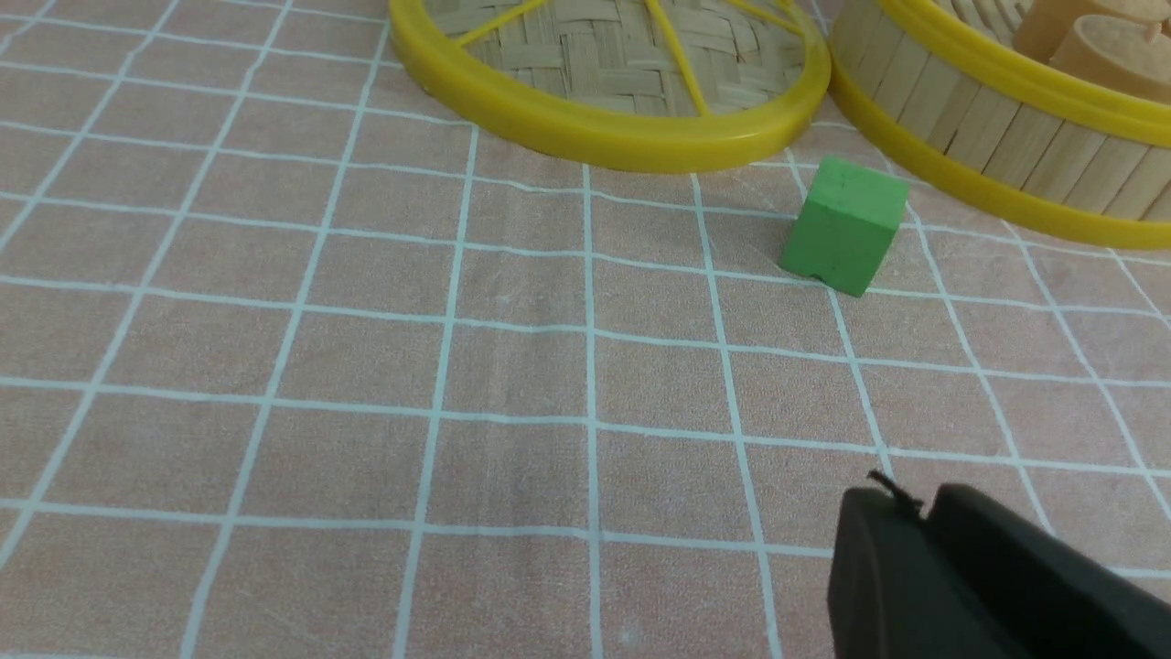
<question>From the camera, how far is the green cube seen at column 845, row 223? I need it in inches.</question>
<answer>approximately 12.9 inches</answer>
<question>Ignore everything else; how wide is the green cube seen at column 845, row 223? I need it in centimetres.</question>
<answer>approximately 3.8 centimetres</answer>
